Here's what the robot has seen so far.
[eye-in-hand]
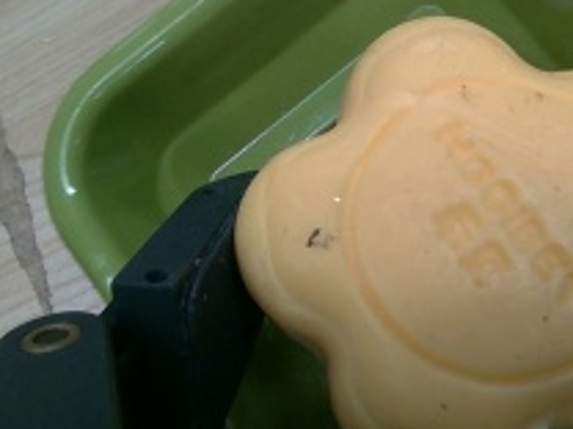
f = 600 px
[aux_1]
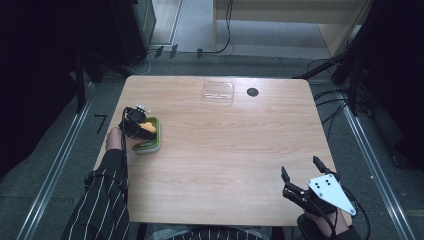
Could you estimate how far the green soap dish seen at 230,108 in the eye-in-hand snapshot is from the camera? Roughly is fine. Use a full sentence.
The green soap dish seen at 230,108 in the eye-in-hand snapshot has a depth from the camera of 124mm.
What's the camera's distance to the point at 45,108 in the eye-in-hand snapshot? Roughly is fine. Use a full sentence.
Relative to the camera, the point at 45,108 in the eye-in-hand snapshot sits at a depth of 147mm.
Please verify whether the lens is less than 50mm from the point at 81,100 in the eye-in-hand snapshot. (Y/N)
N.
